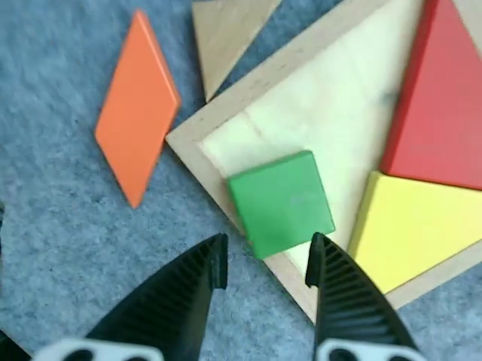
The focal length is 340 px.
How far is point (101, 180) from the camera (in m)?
0.144
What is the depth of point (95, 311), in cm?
16.1
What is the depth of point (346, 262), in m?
0.103
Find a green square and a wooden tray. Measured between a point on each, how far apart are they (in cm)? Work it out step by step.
Green square: at (282, 202), depth ≈ 13.1 cm
Wooden tray: at (264, 79), depth ≈ 12.3 cm
Gap in the image plane ≈ 4.6 cm
Depth gap = 13.1 − 12.3 = 0.8 cm
Total distance = √(gap in the image plane² + depth gap²) = √(4.6² + 0.8²) = 4.7 cm
